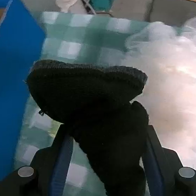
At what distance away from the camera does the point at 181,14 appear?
2.619 feet

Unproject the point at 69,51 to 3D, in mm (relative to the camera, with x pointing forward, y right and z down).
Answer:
(337, -45, -72)

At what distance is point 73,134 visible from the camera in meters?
0.106

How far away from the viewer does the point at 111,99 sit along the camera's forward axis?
0.099 m

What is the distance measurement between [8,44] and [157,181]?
0.818ft

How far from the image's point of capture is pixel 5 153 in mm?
282

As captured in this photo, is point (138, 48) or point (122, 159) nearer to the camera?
point (122, 159)

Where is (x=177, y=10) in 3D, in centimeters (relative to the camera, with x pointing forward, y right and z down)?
(80.3, 32.9, -35.8)

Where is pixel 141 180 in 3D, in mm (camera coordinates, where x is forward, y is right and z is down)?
(105, 22, 43)

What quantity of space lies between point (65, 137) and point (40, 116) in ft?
0.728

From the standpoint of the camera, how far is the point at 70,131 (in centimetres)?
10.6

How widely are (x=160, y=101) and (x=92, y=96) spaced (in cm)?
9.9

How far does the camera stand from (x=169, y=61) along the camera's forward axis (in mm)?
183

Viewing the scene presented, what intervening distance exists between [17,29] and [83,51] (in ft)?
0.356

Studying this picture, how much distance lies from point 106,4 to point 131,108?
1.179 meters

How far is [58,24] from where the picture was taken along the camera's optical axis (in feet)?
1.182

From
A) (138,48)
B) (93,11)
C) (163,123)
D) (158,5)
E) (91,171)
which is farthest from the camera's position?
(93,11)

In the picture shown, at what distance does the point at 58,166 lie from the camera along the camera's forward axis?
0.087m

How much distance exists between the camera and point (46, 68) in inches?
3.76

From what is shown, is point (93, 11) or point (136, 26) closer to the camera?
point (136, 26)

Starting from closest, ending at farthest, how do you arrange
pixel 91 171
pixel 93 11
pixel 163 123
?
pixel 163 123, pixel 91 171, pixel 93 11

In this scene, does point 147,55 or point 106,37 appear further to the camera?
point 106,37

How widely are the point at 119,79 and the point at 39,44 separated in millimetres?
275
